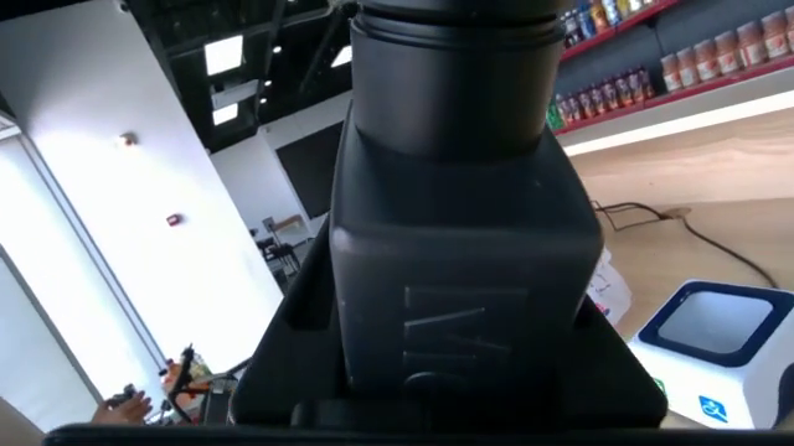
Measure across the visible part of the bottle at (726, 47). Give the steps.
Actual size ≈ 15.9 cm
Opposite edges: (724, 33), (731, 72)
Size in the image = sqrt((731 - 724)^2 + (72 - 33)^2) = 40 px
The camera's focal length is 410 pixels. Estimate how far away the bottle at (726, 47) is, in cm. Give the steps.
Depth = focal length * actual size / size in the image = 410 * 15.9 / 40 = 163.0 cm
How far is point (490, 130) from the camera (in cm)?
6.2
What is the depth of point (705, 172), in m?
0.628
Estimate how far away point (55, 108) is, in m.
2.549
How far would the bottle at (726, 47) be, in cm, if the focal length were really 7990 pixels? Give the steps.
Depth = focal length * actual size / size in the image = 7990 * 15.9 / 40 = 3176.0 cm
